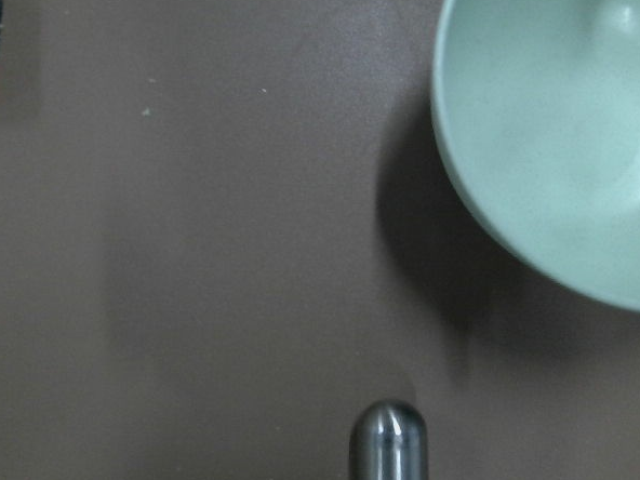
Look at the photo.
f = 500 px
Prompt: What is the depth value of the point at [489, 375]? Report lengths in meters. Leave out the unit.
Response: 0.192

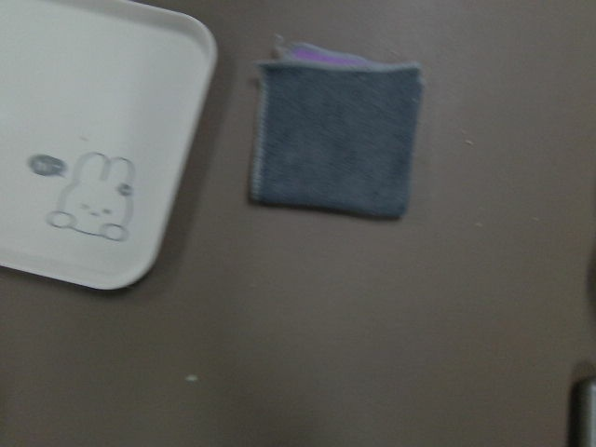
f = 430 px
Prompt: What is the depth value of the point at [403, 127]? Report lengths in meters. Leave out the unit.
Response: 0.339

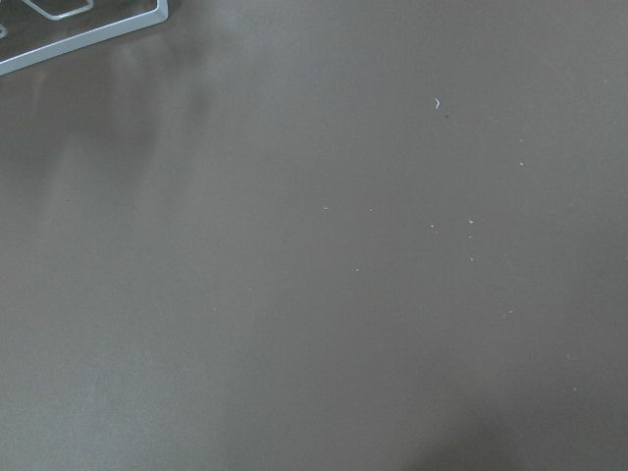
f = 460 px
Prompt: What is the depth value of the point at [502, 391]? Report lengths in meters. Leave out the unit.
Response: 0.290

